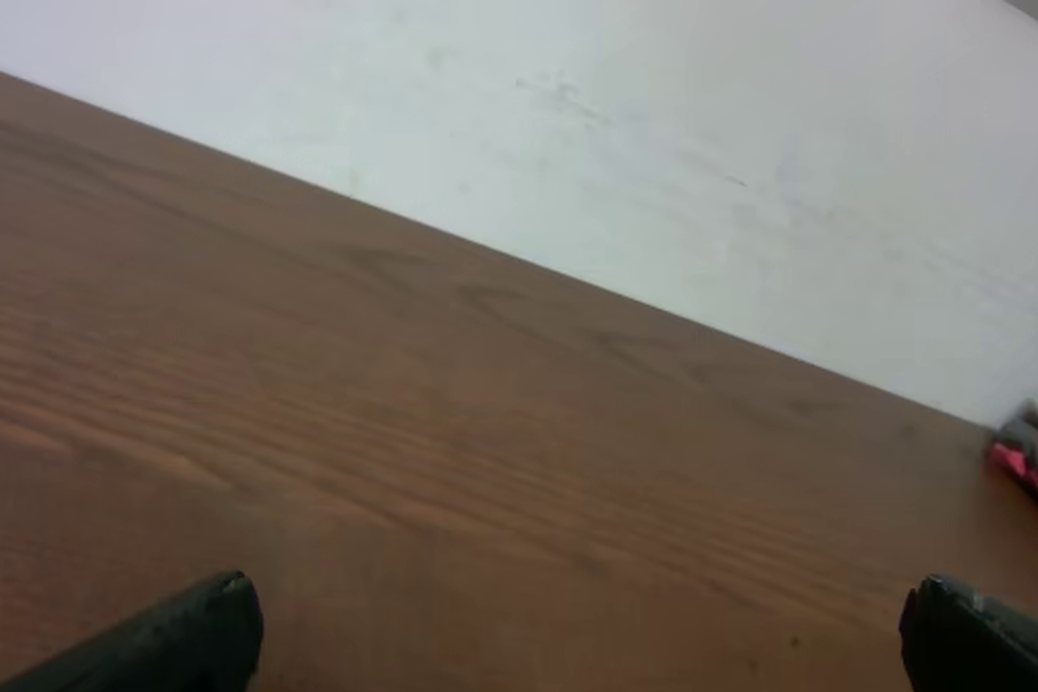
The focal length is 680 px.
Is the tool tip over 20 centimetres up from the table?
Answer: no
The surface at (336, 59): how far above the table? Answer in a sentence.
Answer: It's 10.5 centimetres up.
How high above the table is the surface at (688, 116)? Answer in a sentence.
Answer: Its height is 17.2 centimetres.
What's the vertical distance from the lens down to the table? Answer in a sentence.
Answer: The camera is at 23.8 centimetres.
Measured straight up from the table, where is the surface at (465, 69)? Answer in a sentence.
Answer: Its height is 13.5 centimetres.
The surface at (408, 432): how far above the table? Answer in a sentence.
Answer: Its height is 0.0 centimetres.
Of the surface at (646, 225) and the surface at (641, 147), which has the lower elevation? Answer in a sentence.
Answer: It's the surface at (646, 225).
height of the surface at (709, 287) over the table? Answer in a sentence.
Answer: Its height is 3.9 centimetres.
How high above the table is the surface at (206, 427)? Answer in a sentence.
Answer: Its height is 0.0 centimetres.
